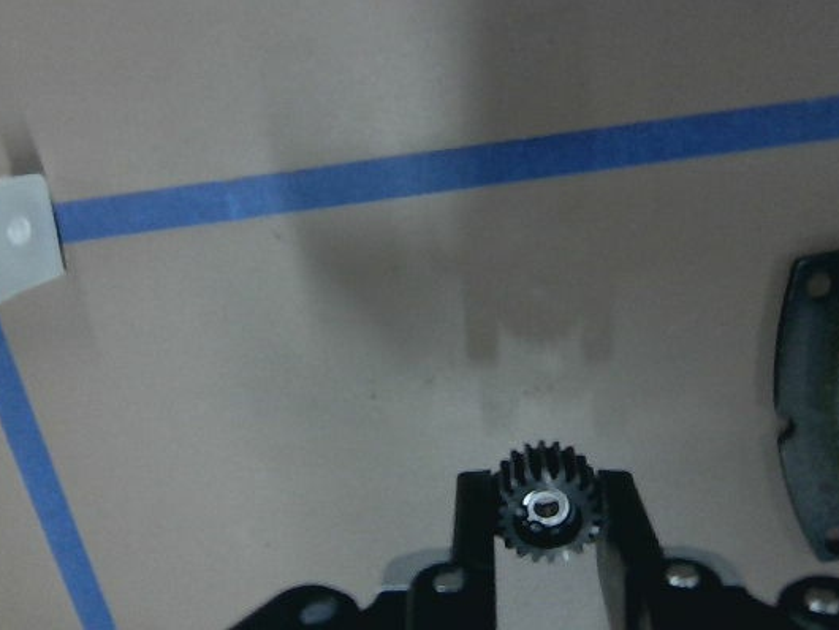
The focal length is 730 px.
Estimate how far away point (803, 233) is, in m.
0.174
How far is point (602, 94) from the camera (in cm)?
16.4
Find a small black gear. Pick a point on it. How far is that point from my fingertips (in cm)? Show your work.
Where the fingertips would meet: at (543, 516), depth ≈ 16.0 cm
Small black gear: at (548, 486), depth ≈ 14.8 cm
Ahead = object depth - fingertip depth = 14.8 - 16.0 = -1.2 cm
Right of the fingertips ≈ 0.0 cm
Down from the fingertips ≈ -1.0 cm
Total distance = sqrt(ahead^2 + right^2 + down^2) = sqrt((-1.2)^2 + 0.0^2 + (-1.0)^2) = 1.6 cm
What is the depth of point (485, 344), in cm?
18.4
